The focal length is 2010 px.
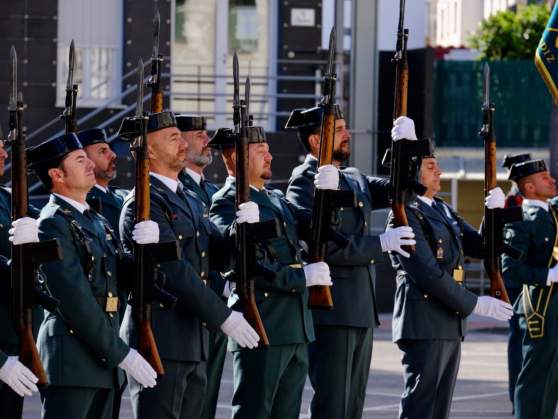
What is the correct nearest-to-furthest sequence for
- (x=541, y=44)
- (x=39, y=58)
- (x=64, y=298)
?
(x=64, y=298) → (x=541, y=44) → (x=39, y=58)

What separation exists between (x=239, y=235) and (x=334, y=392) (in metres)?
1.79

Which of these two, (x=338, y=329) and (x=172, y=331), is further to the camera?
(x=338, y=329)

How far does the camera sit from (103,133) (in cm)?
1240

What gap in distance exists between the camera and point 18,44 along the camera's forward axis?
28737 mm

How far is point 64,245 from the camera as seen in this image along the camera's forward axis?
9.11 metres

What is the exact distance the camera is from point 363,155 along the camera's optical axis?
32.4 m

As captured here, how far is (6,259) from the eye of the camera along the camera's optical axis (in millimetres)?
9566

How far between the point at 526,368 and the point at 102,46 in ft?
53.8

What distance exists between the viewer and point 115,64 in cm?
2984

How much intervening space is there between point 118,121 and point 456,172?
1062cm

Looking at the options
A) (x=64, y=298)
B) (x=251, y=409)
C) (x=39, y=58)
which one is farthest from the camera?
(x=39, y=58)

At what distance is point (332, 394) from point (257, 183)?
4.33 ft

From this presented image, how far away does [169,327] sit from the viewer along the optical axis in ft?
32.9

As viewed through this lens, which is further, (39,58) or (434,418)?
(39,58)

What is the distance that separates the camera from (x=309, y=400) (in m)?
17.1

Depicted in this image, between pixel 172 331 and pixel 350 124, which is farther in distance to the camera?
pixel 350 124

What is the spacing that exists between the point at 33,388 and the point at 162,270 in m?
1.45

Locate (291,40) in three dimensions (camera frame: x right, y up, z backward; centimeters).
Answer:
(19, 263, -3122)

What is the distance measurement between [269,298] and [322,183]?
2.34ft

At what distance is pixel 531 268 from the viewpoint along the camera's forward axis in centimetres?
1469

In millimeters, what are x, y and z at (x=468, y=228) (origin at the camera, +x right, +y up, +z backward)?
(1266, -124, -13403)

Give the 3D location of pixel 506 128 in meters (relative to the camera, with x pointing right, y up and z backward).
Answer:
(4.18, 1.48, -36.89)
